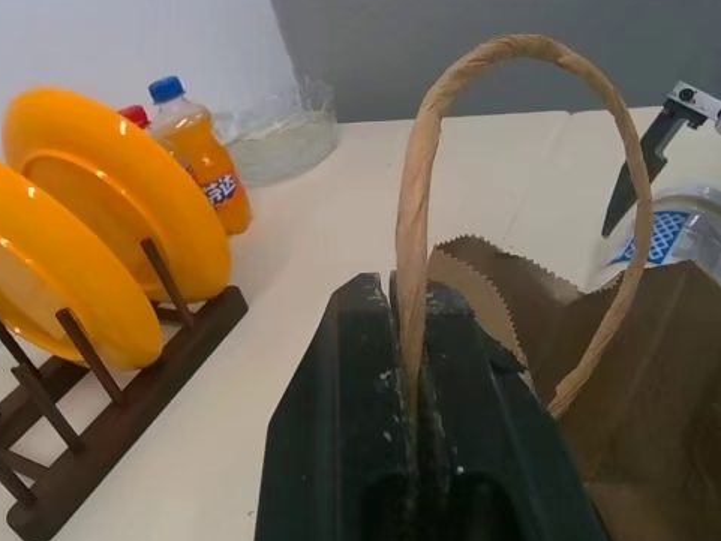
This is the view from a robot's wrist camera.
Where along the depth axis is the spot at pixel x=78, y=11, counting from the camera?
A: 294 mm
B: 158 mm
C: 85 mm
D: 545 mm
D
Tell me which of the spot at pixel x=481, y=351 and the orange bottle at x=203, y=155 sits nearer to the lens.
A: the spot at pixel x=481, y=351
B: the orange bottle at x=203, y=155
A
The orange bottle at x=203, y=155 from the spot at pixel x=78, y=11, distance?
A: 364 mm
B: 208 mm
B
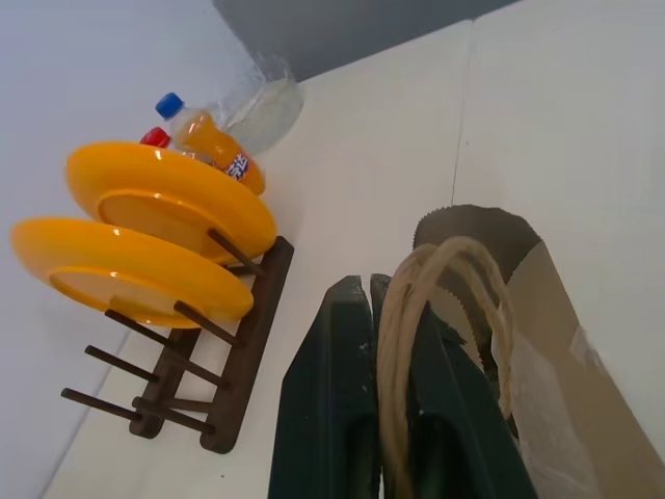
Where along the depth axis is the spot at pixel x=163, y=227, counting from the camera?
A: 345 mm
B: 91 mm
C: 142 mm
D: 222 mm
A
Tell me which of the spot at pixel x=194, y=173 and the spot at pixel x=149, y=450 sits nearer to the lens.
A: the spot at pixel x=194, y=173
B: the spot at pixel x=149, y=450
A
The spot at pixel x=149, y=450 from the spot at pixel x=306, y=240, distance?
A: 70 mm
B: 462 mm
C: 131 mm
D: 246 mm
D
